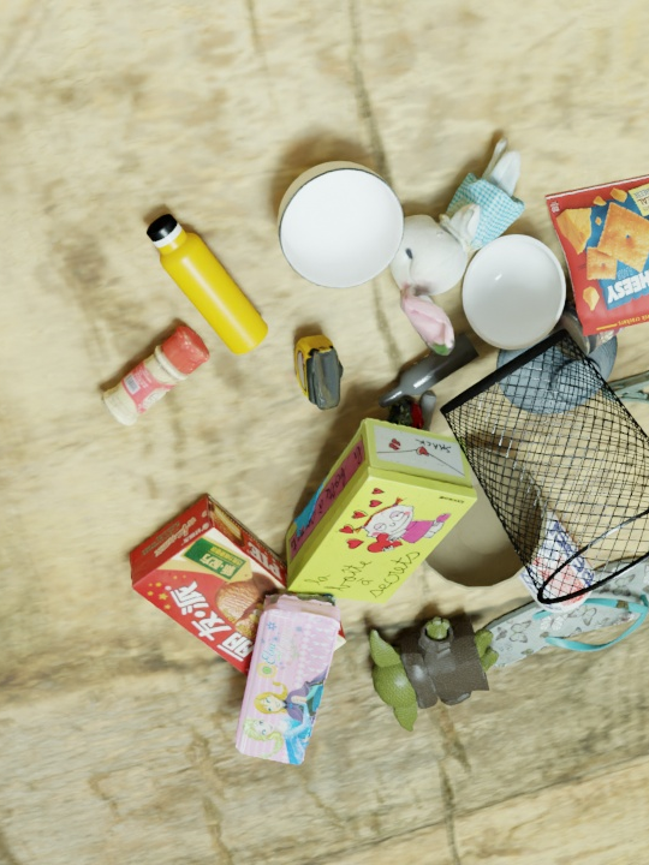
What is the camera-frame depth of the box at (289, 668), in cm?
121.9
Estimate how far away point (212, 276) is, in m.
0.991
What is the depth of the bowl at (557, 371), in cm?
115.5
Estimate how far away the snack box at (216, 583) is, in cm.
120.5
